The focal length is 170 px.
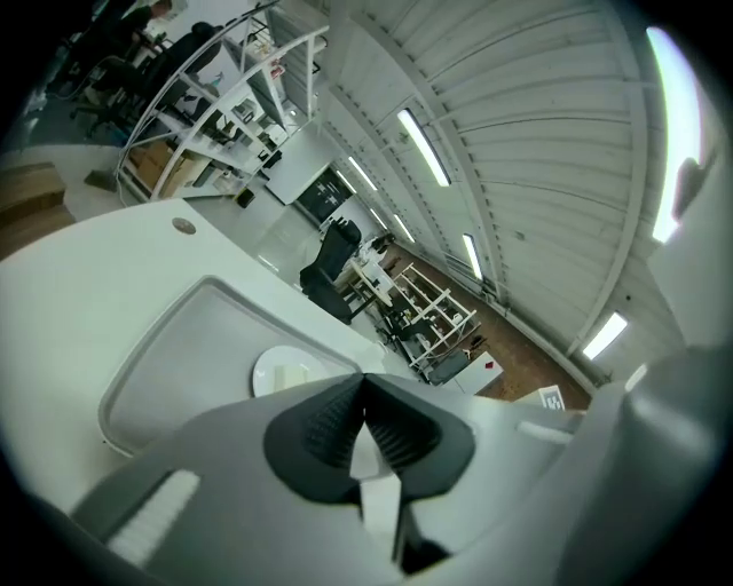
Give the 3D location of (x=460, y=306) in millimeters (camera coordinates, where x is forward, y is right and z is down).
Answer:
(3529, 2127, 342)

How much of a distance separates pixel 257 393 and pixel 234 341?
7.2 centimetres

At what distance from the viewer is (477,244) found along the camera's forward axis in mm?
2759

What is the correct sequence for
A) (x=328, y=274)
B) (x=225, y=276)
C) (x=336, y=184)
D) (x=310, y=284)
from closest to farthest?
1. (x=225, y=276)
2. (x=310, y=284)
3. (x=328, y=274)
4. (x=336, y=184)

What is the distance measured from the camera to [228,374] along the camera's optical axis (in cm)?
15.0

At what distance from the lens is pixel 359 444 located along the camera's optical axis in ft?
0.690

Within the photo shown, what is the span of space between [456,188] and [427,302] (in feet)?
8.556

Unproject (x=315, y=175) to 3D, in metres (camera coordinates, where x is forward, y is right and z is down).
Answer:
(3.911, -1.271, -2.987)

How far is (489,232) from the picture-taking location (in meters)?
2.211

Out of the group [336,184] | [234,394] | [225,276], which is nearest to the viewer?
[234,394]

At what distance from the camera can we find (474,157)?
60.43 inches

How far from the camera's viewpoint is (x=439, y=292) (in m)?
4.072

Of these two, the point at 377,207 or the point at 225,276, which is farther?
the point at 377,207

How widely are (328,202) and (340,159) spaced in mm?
1171

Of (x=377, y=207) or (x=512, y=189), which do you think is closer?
(x=512, y=189)

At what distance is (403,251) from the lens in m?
4.460

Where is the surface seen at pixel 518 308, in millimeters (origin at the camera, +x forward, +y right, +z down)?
(2878, 3171, 367)

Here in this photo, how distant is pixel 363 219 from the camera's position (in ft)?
13.285

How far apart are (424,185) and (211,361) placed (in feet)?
12.303

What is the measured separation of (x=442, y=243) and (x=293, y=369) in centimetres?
432.4

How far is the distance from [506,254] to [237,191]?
14.165 ft

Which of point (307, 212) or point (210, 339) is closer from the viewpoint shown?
point (210, 339)

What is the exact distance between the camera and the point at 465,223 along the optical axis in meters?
2.750
